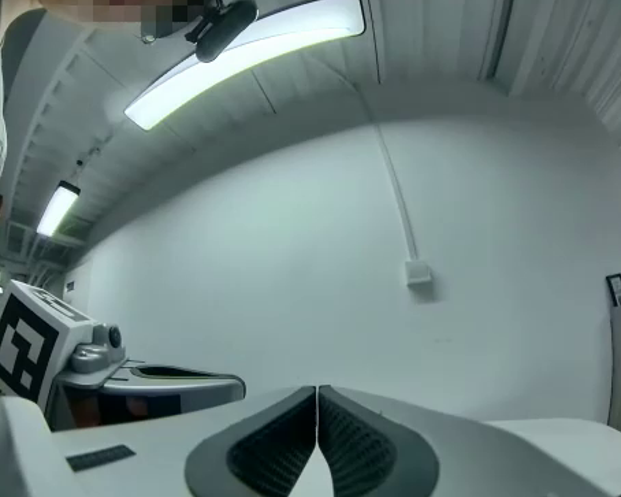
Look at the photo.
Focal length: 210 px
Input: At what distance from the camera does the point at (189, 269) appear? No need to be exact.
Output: The camera is 43 inches from the point at (189, 269).
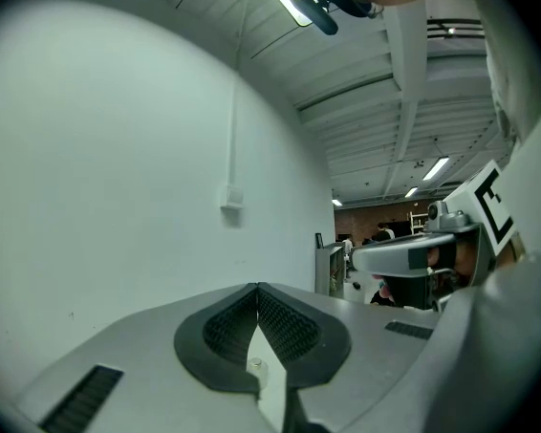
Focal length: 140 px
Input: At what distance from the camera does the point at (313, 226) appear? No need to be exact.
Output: The camera is 52 inches from the point at (313, 226).
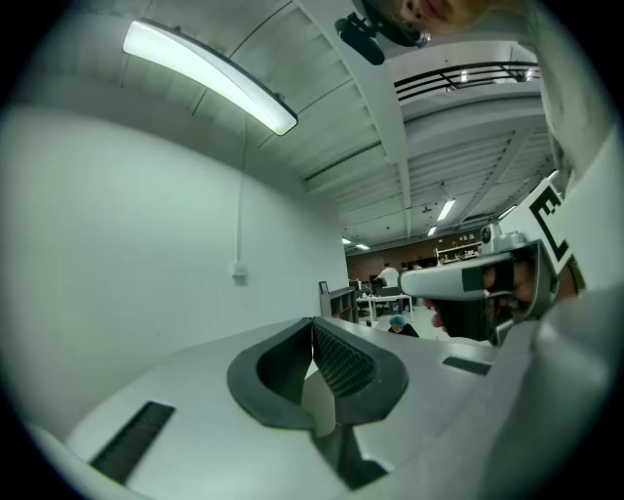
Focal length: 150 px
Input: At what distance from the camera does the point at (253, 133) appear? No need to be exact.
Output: The camera is 43 inches from the point at (253, 133).
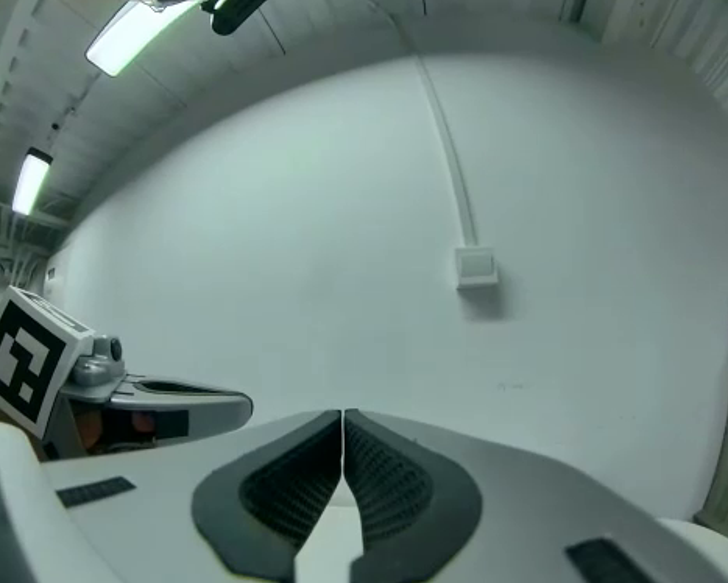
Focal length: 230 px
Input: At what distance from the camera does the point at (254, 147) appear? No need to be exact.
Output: The camera is 28 inches from the point at (254, 147).
